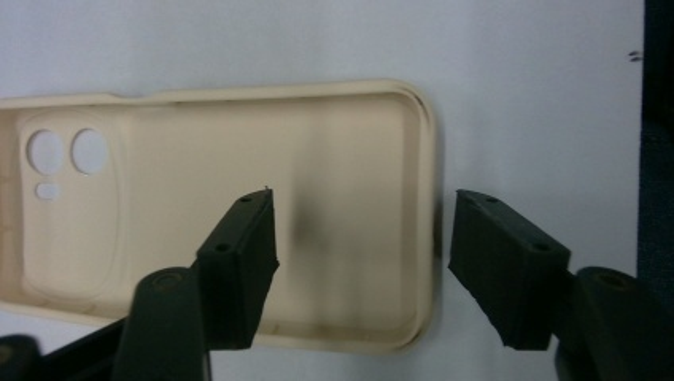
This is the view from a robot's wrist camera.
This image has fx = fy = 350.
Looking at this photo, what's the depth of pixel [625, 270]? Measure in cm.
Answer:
9.7 cm.
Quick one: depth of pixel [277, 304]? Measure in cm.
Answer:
12.0 cm.
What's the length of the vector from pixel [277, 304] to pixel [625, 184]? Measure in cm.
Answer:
11.2 cm.
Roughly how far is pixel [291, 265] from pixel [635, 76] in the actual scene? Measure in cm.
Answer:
11.6 cm.
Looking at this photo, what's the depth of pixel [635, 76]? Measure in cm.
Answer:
9.5 cm.
